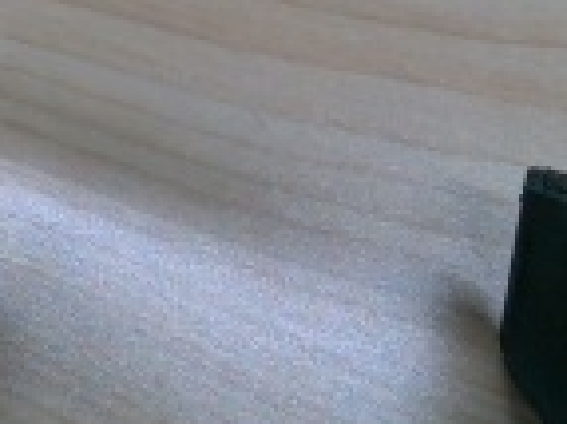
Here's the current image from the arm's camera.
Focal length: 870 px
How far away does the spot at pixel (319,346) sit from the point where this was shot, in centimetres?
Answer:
11
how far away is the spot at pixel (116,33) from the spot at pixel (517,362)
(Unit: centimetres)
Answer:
7
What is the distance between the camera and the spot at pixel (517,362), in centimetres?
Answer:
11
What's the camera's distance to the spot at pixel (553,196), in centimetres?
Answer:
9
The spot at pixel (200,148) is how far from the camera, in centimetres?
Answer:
12
